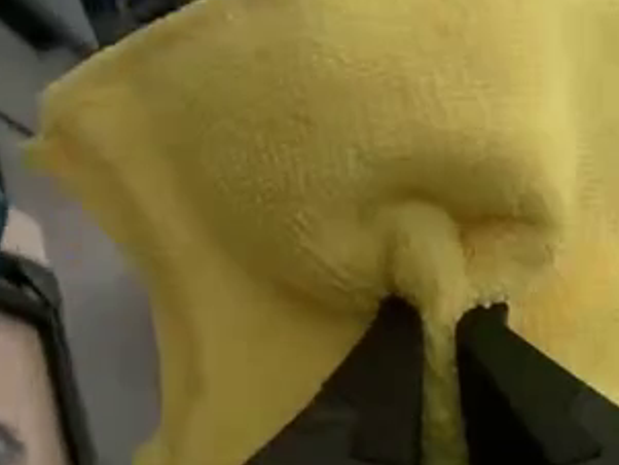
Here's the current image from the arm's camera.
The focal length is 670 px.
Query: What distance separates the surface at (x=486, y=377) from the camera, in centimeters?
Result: Approx. 7.7 cm
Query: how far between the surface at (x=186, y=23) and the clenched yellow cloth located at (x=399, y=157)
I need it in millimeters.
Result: Approx. 40 mm
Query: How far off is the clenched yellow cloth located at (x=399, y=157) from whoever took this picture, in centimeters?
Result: Approx. 9.6 cm
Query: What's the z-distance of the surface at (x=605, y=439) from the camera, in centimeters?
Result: Approx. 6.1 cm
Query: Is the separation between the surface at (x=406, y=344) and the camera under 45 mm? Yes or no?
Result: No
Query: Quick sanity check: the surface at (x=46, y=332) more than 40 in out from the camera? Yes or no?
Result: No
